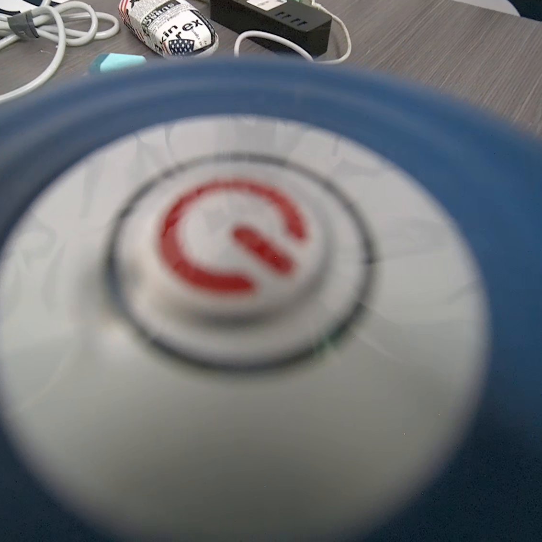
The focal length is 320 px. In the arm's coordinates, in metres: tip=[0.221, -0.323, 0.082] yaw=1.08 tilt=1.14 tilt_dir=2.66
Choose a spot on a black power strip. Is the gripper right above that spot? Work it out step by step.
Black power strip: at (245, 8)
Where the gripper would land: (230, 457)
Error right in the picture ≈ 0.022 m
Error up in the picture ≈ 0.400 m
Picture right, in the arm's axes = (cos(yaw), sin(yaw)) = (cos(1.08), sin(1.08)) = (0.471, 0.882)
Picture up, in the arm's axes = (-sin(yaw), cos(yaw)) = (-0.882, 0.471)
Move = error right * picture right + error up * picture up = 0.022 * (0.471, 0.882) + 0.400 * (-0.882, 0.471) = (-0.342, 0.208) m
Target = tip + move = (0.221, -0.323) + (-0.342, 0.208) = (-0.121, -0.115) m
Length of the move = sqrt((-0.342)^2 + 0.208^2) = 0.400 m
Lined up (within 0.02 m)? 0.400 >= 0.02, so no
